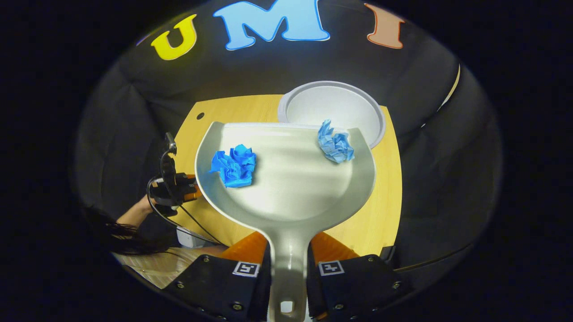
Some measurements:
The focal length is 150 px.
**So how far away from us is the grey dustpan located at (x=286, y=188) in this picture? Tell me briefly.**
The camera is 15.9 cm from the grey dustpan located at (x=286, y=188).

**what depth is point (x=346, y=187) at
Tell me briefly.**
Approximately 15.8 cm.

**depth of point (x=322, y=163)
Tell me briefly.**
Close to 17.0 cm.

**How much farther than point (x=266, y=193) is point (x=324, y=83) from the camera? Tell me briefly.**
Estimated 15.0 cm.

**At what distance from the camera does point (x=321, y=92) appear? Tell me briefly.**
Estimated at 32.1 cm.

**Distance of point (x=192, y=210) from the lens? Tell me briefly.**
Maybe 40.0 cm.

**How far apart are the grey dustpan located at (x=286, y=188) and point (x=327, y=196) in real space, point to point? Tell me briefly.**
About 4.8 cm.

